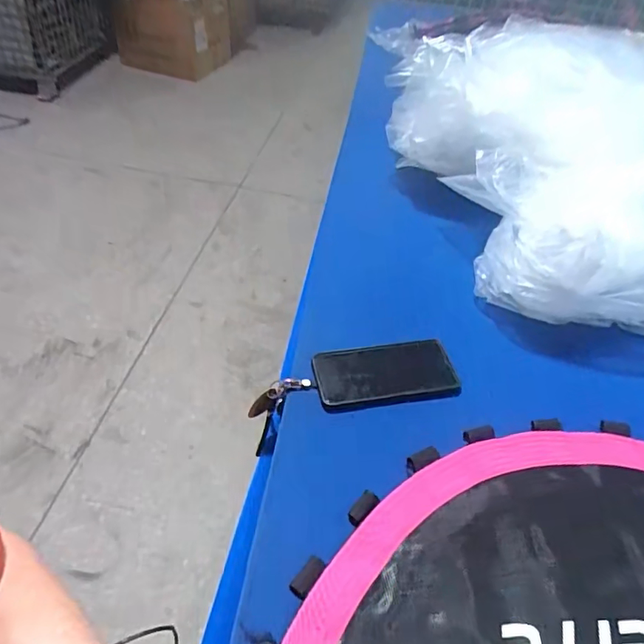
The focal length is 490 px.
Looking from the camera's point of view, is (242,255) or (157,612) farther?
(242,255)

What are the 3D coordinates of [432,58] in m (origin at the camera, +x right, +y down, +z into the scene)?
(0.173, -0.413, 0.772)

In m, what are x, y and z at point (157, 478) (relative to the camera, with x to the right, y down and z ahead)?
(-0.420, 0.401, 1.258)

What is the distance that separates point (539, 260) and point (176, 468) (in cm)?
105.5

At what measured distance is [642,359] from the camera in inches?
24.58

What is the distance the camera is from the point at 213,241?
6.464ft

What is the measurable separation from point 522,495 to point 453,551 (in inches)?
3.83

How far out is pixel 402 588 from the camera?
0.421 metres

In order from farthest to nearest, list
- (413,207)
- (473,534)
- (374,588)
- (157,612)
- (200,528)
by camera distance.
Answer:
(200,528) → (157,612) → (413,207) → (473,534) → (374,588)

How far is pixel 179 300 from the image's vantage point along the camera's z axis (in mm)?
1654

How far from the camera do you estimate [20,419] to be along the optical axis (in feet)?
4.306

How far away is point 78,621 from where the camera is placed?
0.360 metres

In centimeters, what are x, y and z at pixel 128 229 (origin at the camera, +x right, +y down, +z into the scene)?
(-81.4, -39.1, 207.5)

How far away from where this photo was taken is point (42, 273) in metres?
1.808

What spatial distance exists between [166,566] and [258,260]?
1111 mm

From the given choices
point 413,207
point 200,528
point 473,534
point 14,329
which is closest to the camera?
point 473,534

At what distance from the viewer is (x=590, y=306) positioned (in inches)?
23.88

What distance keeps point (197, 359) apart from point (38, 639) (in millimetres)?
1228

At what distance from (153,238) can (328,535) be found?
182.7 centimetres

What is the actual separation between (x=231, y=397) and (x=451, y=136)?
3.182 feet

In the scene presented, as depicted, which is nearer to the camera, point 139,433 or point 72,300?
point 139,433

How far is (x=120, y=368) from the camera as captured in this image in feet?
4.771

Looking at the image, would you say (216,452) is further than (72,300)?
No
